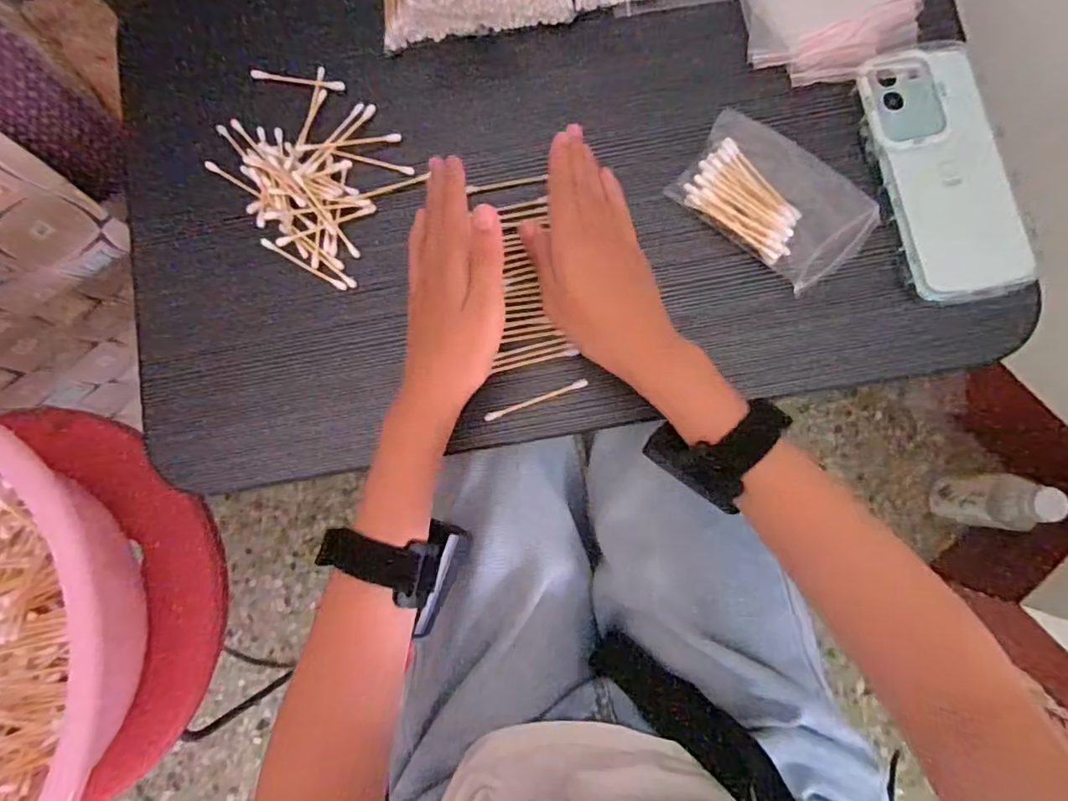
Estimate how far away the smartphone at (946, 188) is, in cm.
35.9
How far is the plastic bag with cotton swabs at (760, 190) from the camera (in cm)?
36.8
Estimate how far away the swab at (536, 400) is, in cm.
37.1
